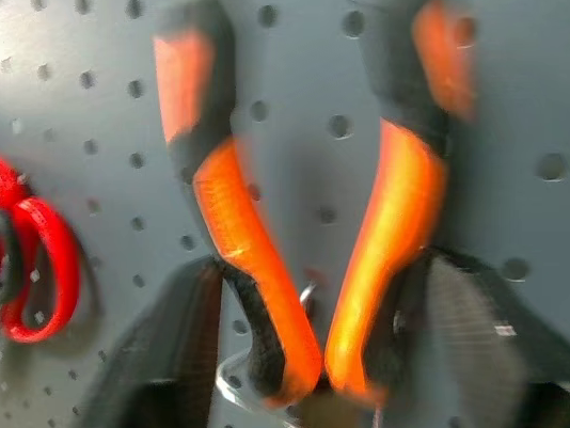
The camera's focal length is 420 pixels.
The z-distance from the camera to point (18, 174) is 7 in.
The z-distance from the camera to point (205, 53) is 3 in.
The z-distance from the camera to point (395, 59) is 3 in.
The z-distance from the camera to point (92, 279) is 7 in.
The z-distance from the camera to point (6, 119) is 7 in.
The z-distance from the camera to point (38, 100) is 7 in.
